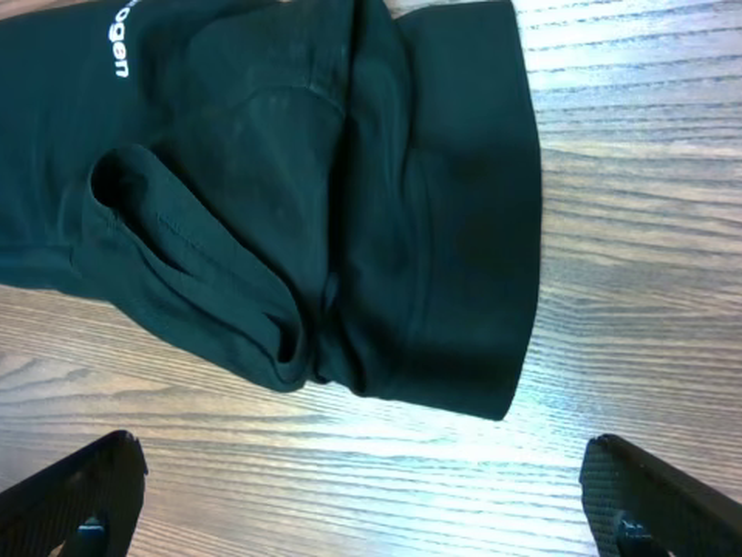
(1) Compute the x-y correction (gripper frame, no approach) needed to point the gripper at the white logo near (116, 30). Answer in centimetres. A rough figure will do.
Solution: 12 cm left, 8 cm up
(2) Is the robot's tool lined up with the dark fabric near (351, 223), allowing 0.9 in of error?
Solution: yes
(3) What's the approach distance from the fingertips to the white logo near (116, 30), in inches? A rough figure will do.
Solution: ~8 in
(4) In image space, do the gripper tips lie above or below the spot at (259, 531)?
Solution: above
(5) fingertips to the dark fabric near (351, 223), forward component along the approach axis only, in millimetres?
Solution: ~161 mm
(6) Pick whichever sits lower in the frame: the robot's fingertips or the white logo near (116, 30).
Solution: the robot's fingertips
